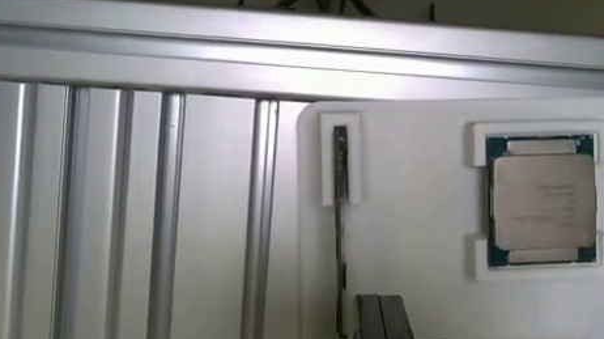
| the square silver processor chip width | 42 mm |
